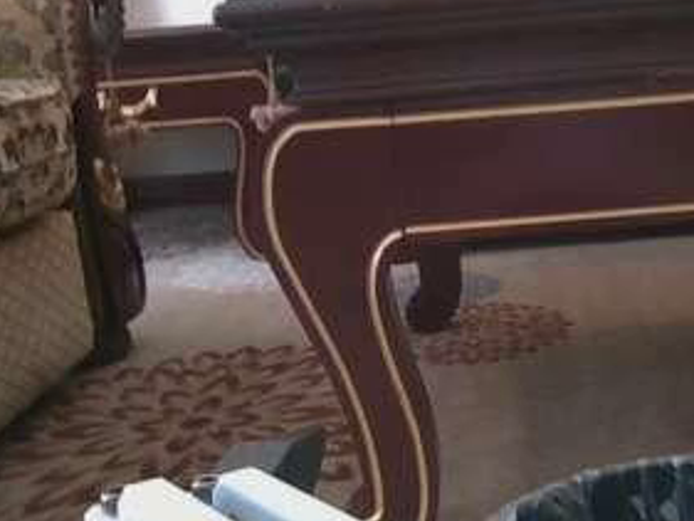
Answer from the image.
Operator: what depth is the surface at column 149, row 280 at
Report lengths in metres. Format: JSON
Robot: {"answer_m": 2.09}
Operator: what depth is the surface at column 280, row 235 at
Report lengths in metres. Format: JSON
Robot: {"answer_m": 0.82}
Operator: what depth is the surface at column 191, row 104 at
Report lengths in metres. Format: JSON
Robot: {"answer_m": 2.09}
Operator: what depth is the surface at column 668, row 354 at
Report lengths in metres. Format: JSON
Robot: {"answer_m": 1.31}
Operator: what depth is the surface at column 668, row 290 at
Report lengths in metres. Format: JSON
Robot: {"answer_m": 1.59}
Operator: what depth is the surface at column 40, row 174 at
Report lengths in metres. Format: JSON
Robot: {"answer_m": 1.24}
Operator: Please report the distance between the lens and the surface at column 33, row 416. Report lengths in metres. Format: JSON
Robot: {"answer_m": 1.39}
Operator: How much distance lies between the surface at column 40, row 174 and the surface at column 33, row 416, point to point (metres)? Format: JSON
Robot: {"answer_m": 0.35}
